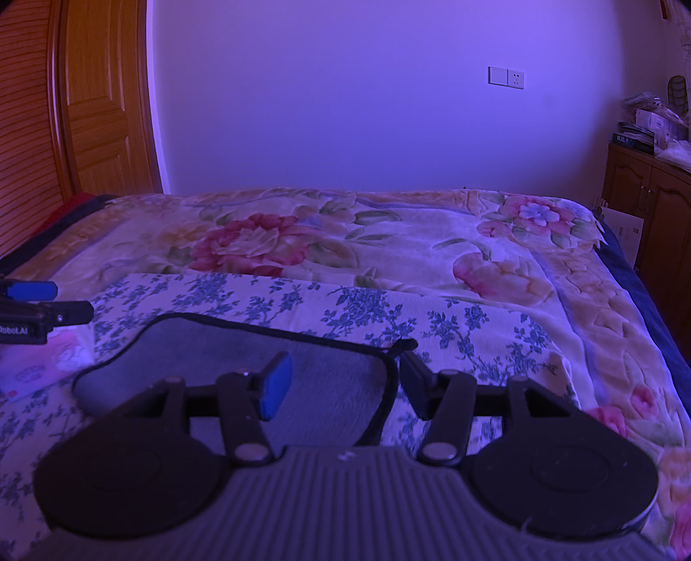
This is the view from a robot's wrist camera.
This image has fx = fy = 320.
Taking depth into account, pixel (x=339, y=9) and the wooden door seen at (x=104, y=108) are 127.0 centimeters apart.
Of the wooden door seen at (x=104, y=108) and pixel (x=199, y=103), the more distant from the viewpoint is pixel (x=199, y=103).
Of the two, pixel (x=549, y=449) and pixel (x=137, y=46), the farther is pixel (x=137, y=46).
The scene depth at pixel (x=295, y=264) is 52.5 centimeters.
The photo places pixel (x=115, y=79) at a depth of 111.6 centimeters.
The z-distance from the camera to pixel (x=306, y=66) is 124.3 centimeters.
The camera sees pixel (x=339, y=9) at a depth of 105.8 centimeters.
